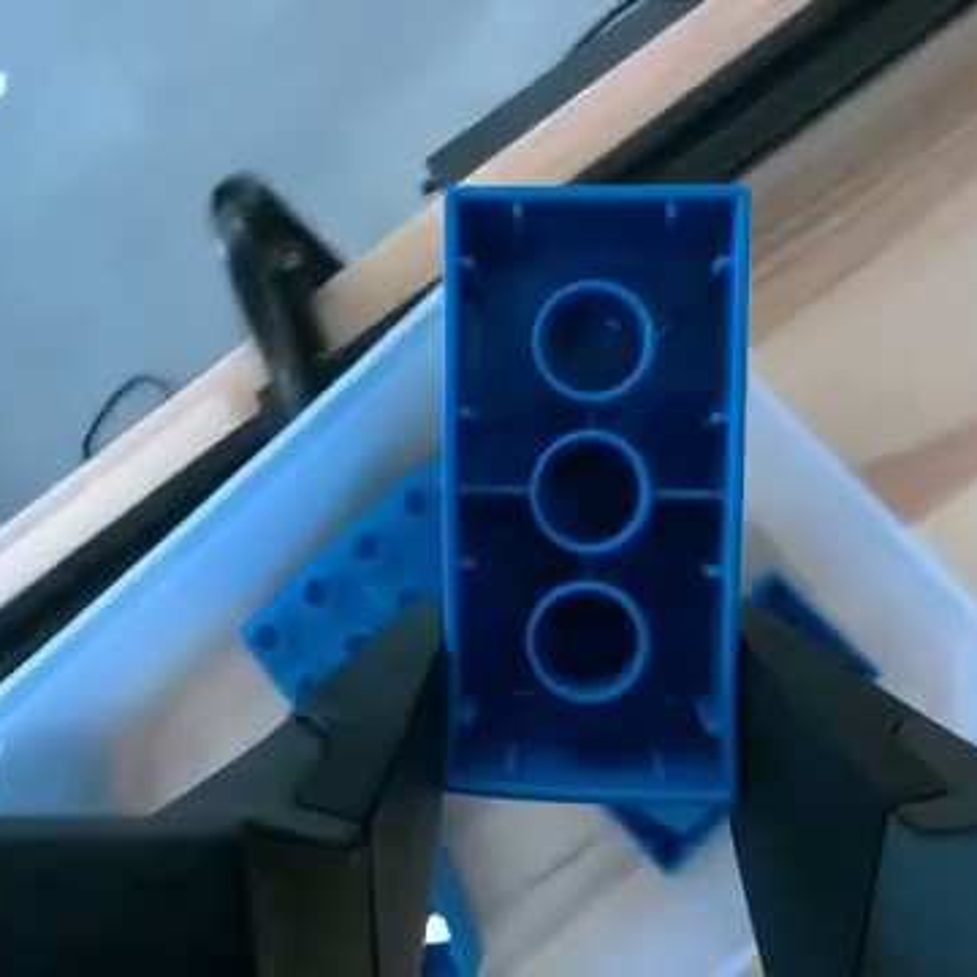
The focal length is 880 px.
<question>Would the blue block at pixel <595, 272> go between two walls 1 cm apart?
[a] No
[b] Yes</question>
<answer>[a]</answer>
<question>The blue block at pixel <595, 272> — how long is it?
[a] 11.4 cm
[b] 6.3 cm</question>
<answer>[b]</answer>
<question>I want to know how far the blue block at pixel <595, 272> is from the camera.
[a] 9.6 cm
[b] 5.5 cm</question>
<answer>[a]</answer>
